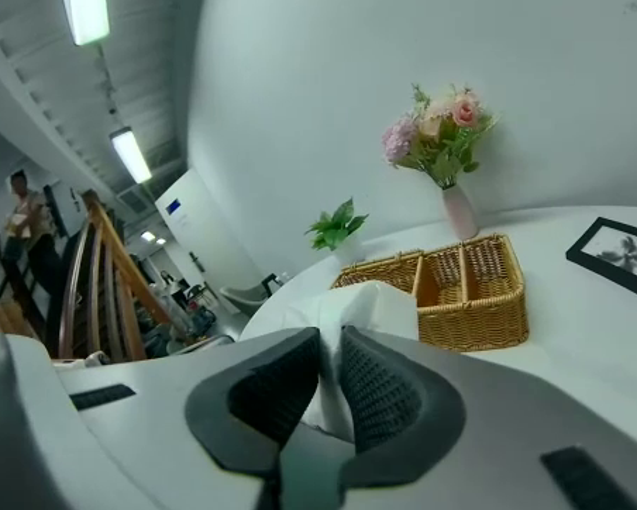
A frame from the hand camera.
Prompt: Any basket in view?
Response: Yes.

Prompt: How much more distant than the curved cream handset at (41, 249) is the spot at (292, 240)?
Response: I can't spot any curved cream handset.

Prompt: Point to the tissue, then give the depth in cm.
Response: (360, 317), 11.6 cm

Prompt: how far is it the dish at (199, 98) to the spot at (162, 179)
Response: I can't find the dish in this picture.

